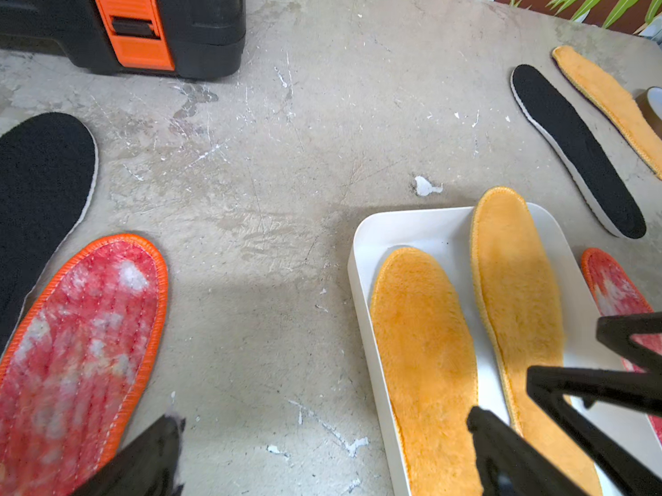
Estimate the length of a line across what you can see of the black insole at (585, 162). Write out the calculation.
True span: about 24.1 cm
Edges: (518, 65), (638, 238)
Span in the image = sqrt((638 - 518)^2 + (238 - 65)^2) = 211 px
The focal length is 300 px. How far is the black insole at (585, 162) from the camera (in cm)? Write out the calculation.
Depth = focal length * true span / span in the image = 300 * 24.1 / 211 = 34.3 cm
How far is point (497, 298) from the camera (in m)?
0.225
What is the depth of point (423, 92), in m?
0.336
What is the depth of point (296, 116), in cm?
28.0
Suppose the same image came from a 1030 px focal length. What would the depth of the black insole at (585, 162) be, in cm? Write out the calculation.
Depth = focal length * true span / span in the image = 1030 * 24.1 / 211 = 117.6 cm
